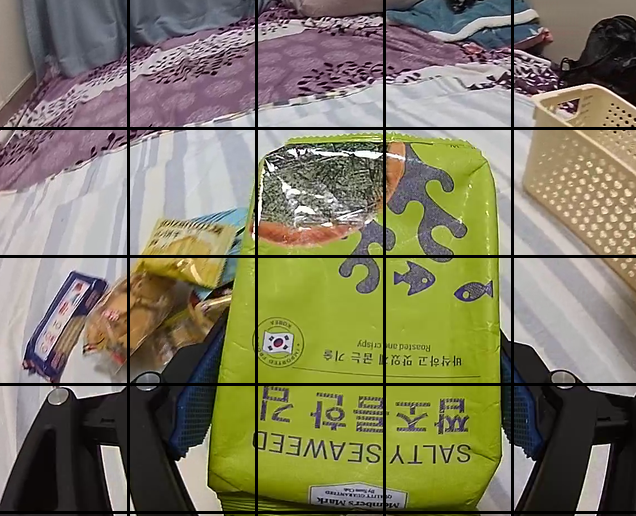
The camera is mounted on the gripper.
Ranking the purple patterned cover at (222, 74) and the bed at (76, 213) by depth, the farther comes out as the purple patterned cover.
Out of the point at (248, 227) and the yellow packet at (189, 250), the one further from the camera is the yellow packet at (189, 250).
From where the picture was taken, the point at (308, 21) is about 105.8 cm away.
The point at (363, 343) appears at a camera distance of 8.9 cm.
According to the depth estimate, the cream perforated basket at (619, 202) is 21.0 cm from the camera.
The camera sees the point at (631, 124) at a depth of 27.1 cm.
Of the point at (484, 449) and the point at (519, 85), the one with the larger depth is the point at (519, 85).
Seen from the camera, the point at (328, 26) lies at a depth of 101.5 cm.
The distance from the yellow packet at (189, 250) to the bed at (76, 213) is 29.5 cm.
